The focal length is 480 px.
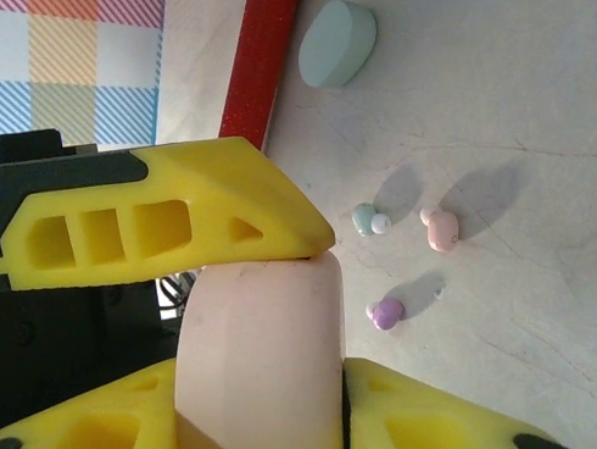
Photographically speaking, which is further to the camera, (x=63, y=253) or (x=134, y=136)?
(x=134, y=136)

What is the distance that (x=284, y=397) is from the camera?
0.07m

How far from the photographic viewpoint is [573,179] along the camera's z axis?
0.21m

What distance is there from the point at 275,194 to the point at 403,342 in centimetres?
23.7

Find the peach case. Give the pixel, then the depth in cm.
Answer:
[258, 364], 7.5 cm

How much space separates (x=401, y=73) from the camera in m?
0.29

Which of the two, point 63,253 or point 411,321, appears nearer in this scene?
point 63,253

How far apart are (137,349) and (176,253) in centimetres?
7.8

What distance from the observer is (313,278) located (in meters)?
0.08

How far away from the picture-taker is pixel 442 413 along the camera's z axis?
73mm

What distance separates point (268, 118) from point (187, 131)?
0.21m

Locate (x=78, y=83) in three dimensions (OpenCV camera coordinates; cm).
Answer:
(-30.9, -19.8, 64.1)

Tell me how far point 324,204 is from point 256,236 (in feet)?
0.90

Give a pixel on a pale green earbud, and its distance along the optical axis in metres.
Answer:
[364, 220], 0.306 metres

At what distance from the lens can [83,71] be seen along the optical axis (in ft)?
2.09

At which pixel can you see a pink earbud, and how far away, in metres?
(441,231), 0.259 metres

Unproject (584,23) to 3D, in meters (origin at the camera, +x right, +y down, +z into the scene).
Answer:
(0.118, -0.083, 0.203)

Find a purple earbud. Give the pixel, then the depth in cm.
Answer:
(385, 311), 30.0 cm

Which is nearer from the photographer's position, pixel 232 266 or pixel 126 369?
pixel 232 266

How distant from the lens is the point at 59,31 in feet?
1.97

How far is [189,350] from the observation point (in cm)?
7.6

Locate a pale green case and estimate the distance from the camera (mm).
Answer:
[338, 44], 294 mm
